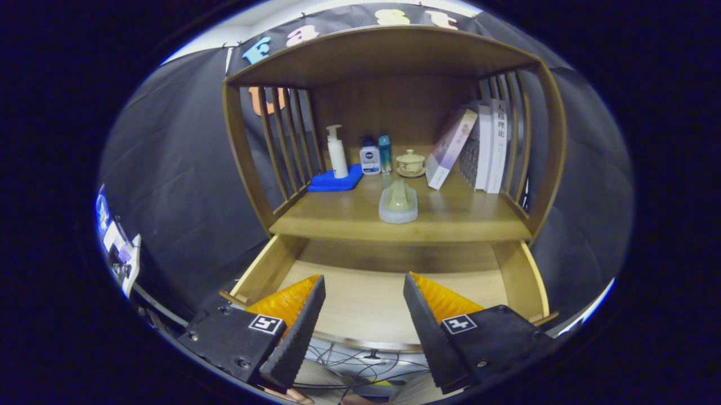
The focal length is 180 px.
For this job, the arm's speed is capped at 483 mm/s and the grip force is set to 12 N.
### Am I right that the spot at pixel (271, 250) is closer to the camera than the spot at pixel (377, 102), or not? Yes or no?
Yes.

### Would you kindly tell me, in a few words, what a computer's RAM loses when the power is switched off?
The data stored in it

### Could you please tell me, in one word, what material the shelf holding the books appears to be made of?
Wood

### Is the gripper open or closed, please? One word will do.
Open

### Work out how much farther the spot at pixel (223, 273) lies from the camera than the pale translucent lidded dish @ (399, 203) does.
19.7 inches.

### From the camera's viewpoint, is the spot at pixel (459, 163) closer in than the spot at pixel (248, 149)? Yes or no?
No.

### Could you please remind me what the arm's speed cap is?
483 mm/s

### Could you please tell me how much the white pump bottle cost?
I'm afraid I can't tell the pump bottle's price from a photo.

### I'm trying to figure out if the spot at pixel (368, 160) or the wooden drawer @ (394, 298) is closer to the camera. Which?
The wooden drawer @ (394, 298).

